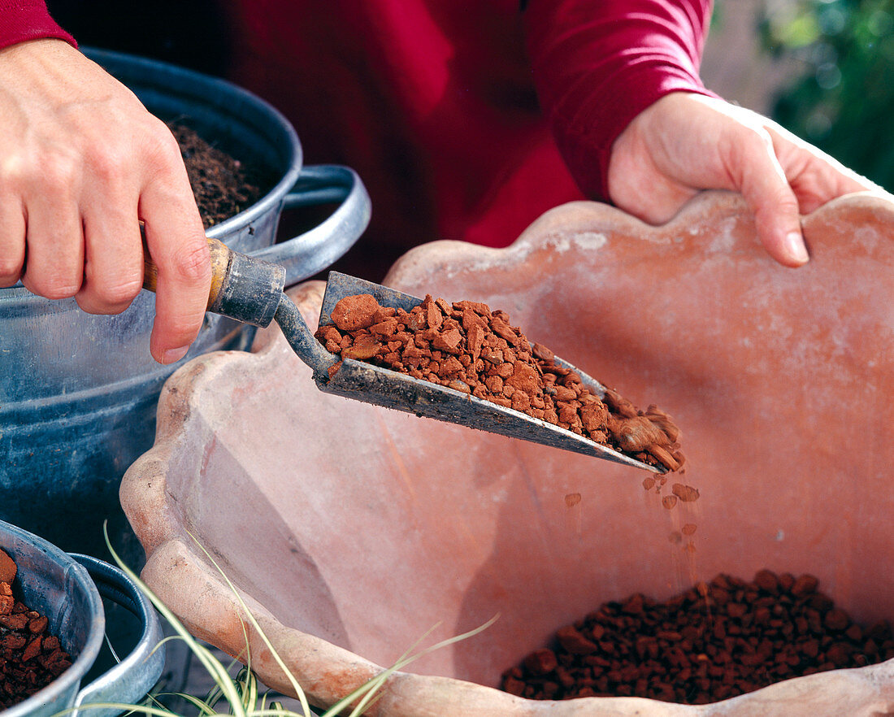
- Does the camera see the wooden handle at (234, 284) at a greater distance than the surface at (390, 615)? True or false?
- false
- Depth estimate for the bucket handle at (327, 231), please.
- roughly 0.530 meters
- how far away is the garden trowel from the camera in this shot
- roughly 0.481 meters
- depth from camera for the surface at (113, 347)
- roughly 0.503 meters
- ok so the surface at (694, 517) and the surface at (30, 154), which one is further away from the camera in this shot
- the surface at (694, 517)
